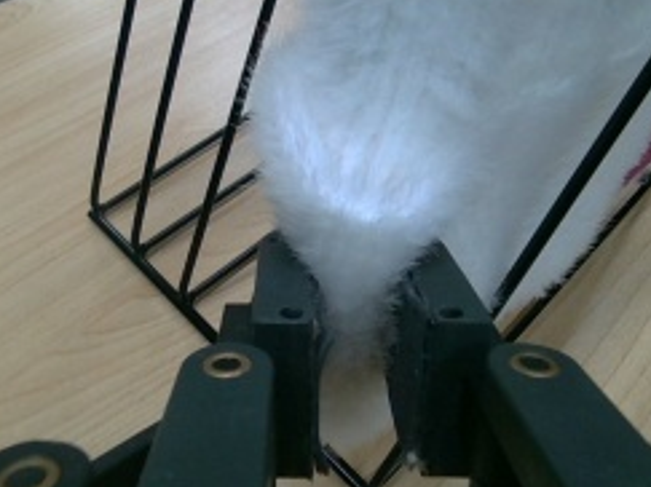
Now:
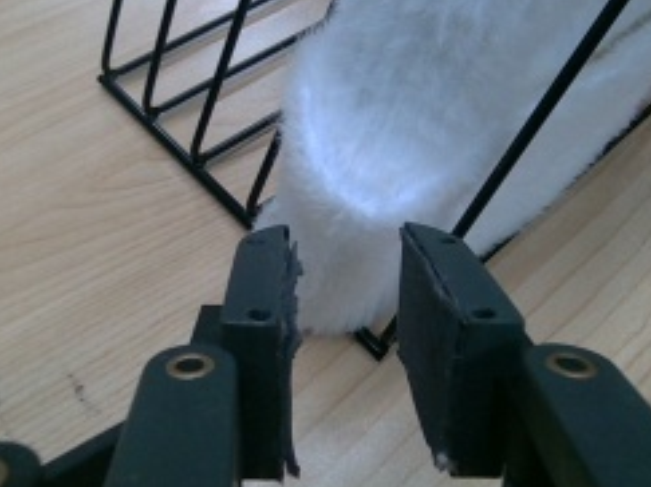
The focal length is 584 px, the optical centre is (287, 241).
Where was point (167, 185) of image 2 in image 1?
[158, 325]
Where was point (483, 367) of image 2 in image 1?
on the gripper
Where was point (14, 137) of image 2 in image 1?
[9, 280]
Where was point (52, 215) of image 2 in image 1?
[48, 363]
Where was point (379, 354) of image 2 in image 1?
out of view
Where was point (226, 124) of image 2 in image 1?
[214, 254]
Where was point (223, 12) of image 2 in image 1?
[209, 132]
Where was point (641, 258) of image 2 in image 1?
[622, 375]
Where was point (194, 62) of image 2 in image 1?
[180, 189]
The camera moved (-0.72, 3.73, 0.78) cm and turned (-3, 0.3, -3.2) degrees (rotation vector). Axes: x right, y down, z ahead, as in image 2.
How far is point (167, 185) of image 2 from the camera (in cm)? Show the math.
Match in image 1: (158, 325)
Lens distortion: small
With the camera's turn undone = (158, 325) rotated by (3, -0.3, 3.2) degrees = (152, 287)
Shift in y = 287 - 185 = 102 px
Pixels from centre = 287 - 241 = 46 px
Depth = (focal length * move down - pixels from centre * move ahead) / shift = (584 * 3.73 - 46 * 0.78) / 102 = (2178.32 - 35.88) / 102 = 2142.44 / 102 = 21.0 cm
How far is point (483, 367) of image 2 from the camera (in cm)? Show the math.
Match in image 1: it moves with the camera, so can't triangulate
Depth by eye: about 6.8 cm
